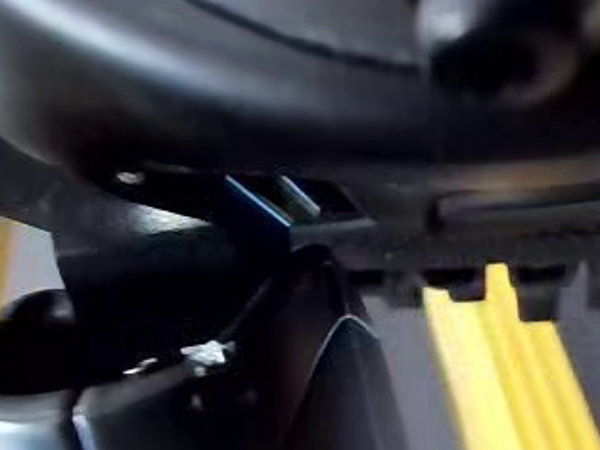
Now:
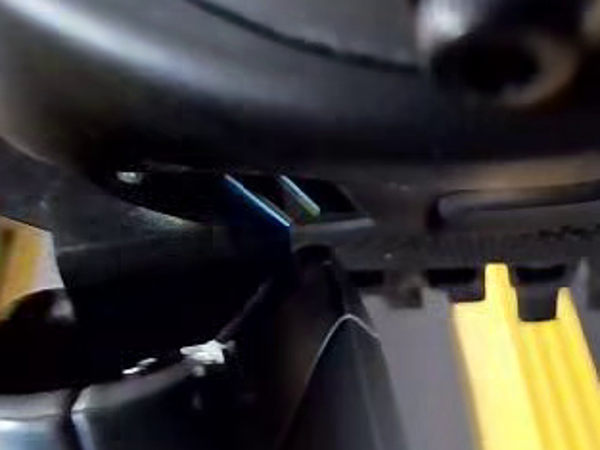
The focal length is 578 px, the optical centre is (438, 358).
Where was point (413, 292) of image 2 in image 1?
on the gripper
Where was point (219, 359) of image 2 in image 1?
on the gripper
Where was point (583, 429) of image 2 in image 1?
[562, 423]
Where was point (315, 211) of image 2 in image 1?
on the gripper
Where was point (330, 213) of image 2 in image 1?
on the gripper
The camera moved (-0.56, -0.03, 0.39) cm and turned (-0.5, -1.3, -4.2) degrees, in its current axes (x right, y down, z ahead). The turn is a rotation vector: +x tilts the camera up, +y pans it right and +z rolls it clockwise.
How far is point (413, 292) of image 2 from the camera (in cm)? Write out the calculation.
In image 1: it moves with the camera, so can't triangulate
Depth by eye: about 10.3 cm
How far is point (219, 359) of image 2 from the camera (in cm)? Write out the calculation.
In image 1: it moves with the camera, so can't triangulate
Depth by eye: about 5.1 cm
